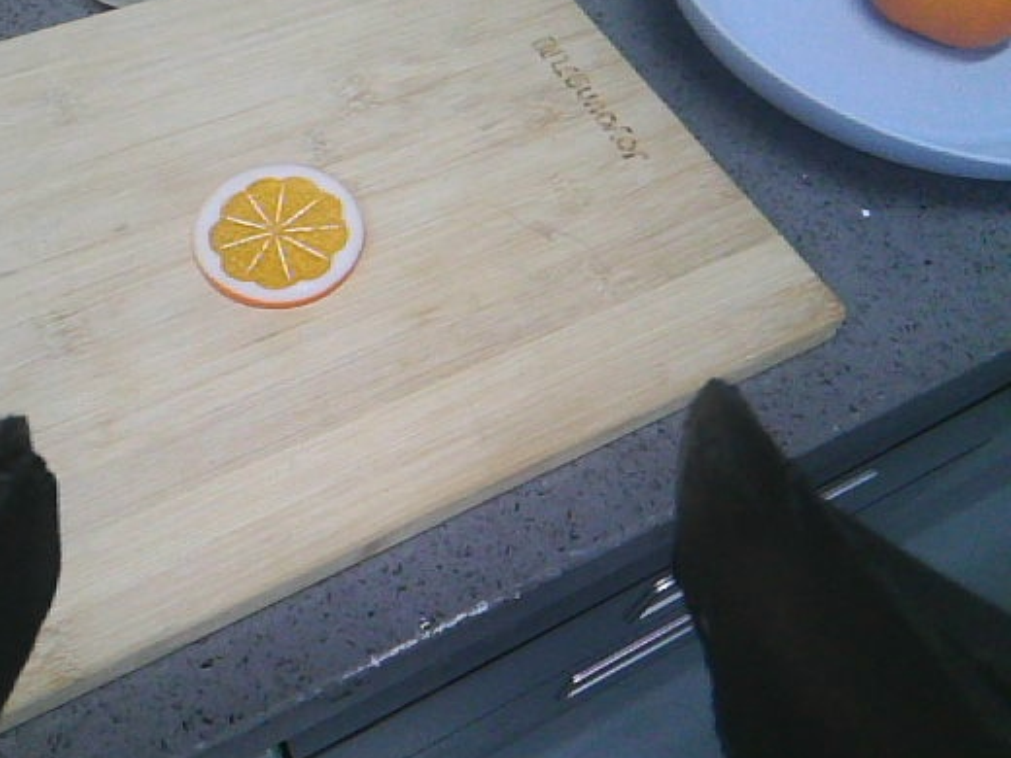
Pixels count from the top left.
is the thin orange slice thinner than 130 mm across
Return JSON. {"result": true}
